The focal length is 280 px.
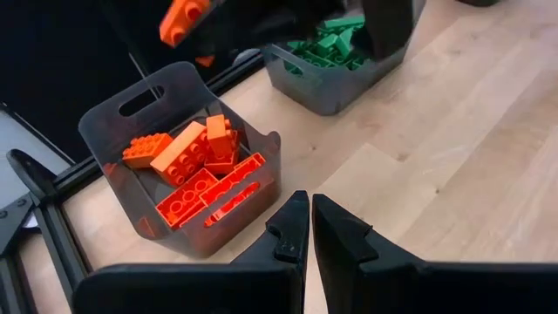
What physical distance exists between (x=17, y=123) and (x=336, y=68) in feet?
5.146

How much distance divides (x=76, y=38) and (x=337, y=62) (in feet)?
4.002

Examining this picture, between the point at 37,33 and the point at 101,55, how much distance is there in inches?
8.42

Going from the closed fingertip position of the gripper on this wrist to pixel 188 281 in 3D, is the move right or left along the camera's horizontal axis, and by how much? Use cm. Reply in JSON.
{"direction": "left", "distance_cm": 2.2}

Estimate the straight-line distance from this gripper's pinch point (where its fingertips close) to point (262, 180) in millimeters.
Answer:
143

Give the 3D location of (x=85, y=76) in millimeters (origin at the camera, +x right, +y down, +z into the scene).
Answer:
(-856, -370, 1226)

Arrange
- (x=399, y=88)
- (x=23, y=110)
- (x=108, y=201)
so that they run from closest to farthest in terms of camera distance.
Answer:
(x=108, y=201) < (x=399, y=88) < (x=23, y=110)

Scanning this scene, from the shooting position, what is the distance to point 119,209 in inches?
12.77

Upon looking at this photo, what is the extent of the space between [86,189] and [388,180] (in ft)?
1.178

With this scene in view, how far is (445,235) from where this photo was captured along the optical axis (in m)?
0.259

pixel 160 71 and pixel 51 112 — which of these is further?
pixel 51 112

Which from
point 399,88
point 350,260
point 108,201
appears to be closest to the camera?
point 350,260

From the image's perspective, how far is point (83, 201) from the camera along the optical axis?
0.337m

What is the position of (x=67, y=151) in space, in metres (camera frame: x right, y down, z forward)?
(-1.074, -0.047, 1.406)

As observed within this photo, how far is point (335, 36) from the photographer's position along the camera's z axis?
39.1 cm

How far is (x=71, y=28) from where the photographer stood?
108.9 centimetres

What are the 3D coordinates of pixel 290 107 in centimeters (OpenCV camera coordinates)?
(1.3, -7.2, 38.3)

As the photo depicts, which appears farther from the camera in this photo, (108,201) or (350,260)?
(108,201)

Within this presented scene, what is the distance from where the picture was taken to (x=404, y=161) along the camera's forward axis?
1.017 ft

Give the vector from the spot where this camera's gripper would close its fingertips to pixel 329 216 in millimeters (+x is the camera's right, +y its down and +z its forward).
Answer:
(4, -3, -28)

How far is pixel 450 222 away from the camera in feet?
0.867

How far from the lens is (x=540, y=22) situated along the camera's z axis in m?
0.426

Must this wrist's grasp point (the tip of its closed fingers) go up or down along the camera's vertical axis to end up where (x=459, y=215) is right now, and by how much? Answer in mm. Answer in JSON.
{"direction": "down", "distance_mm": 34}

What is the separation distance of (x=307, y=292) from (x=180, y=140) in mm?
191

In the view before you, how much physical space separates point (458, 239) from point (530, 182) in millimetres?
102

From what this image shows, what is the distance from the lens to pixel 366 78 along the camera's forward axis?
13.91 inches

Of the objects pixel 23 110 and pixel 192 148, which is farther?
pixel 23 110
